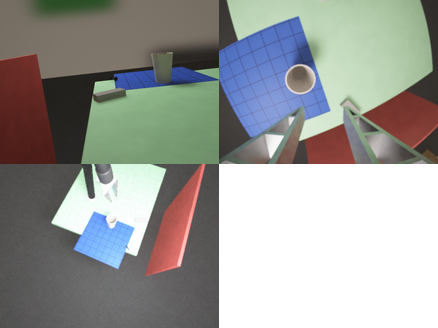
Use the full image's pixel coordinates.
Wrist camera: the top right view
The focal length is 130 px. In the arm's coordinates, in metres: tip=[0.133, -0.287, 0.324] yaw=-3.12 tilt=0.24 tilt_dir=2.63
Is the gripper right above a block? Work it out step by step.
Block: at (348, 103)
Where the gripper would land: (304, 69)
Error right in the image ≈ 0.155 m
Error up in the image ≈ -0.135 m
Image right, in the arm's axes = (cos(yaw), sin(yaw)) = (cos(-3.12), sin(-3.12)) = (-1.000, -0.022)
Image up, in the arm's axes = (-sin(yaw), cos(yaw)) = (0.022, -1.000)
Move = error right × image right + error up × image up = 0.155 × (-1.000, -0.022) + (-0.135) × (0.022, -1.000) = (-0.158, 0.132) m
Goal = tip + move = (0.133, -0.287) + (-0.158, 0.132) = (-0.025, -0.155) m
Length of the move = √((-0.158)² + 0.132²) = 0.206 m
Lined up (within 0.02 m)? 0.206 ≥ 0.02, so no
